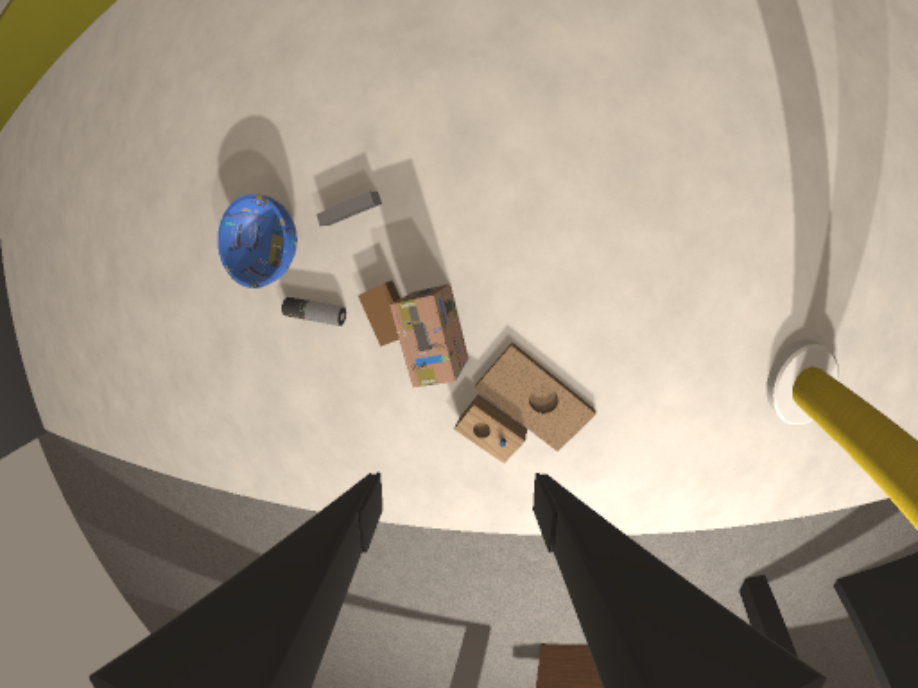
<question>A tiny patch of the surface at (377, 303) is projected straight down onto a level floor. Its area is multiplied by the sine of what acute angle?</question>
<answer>90°</answer>
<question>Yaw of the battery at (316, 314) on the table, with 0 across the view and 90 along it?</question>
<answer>7°</answer>
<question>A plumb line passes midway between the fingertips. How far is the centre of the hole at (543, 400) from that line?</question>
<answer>8.0 centimetres</answer>
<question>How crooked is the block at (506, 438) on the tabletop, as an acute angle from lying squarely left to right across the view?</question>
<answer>34°</answer>
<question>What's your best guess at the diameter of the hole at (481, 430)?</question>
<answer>1.8 centimetres</answer>
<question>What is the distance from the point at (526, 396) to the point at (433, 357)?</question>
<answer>10.6 centimetres</answer>
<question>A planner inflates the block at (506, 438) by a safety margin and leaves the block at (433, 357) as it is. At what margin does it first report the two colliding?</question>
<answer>3.9 centimetres</answer>
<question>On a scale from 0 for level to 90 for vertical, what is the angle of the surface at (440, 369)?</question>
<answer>1°</answer>
